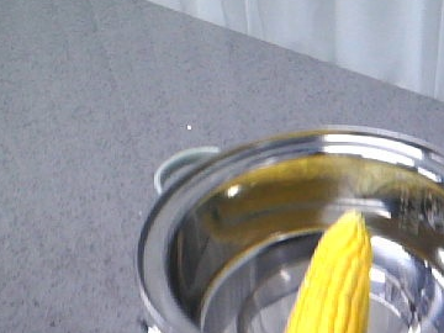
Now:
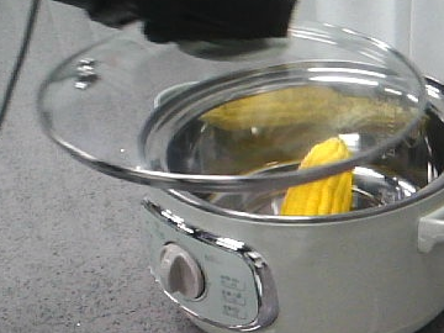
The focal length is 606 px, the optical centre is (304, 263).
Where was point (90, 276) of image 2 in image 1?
out of view
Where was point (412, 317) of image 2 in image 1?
out of view
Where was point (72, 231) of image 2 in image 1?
[71, 294]
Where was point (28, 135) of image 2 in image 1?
[28, 164]
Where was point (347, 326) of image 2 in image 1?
out of view
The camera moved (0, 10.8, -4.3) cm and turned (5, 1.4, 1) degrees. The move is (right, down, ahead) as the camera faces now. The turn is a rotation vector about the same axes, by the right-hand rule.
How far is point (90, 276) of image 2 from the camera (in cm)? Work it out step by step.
Same point in image 1: out of view, so can't triangulate
Estimated depth ~ 52.3 cm
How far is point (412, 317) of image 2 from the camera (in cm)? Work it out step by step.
Same point in image 1: out of view, so can't triangulate
Estimated depth ~ 40.4 cm
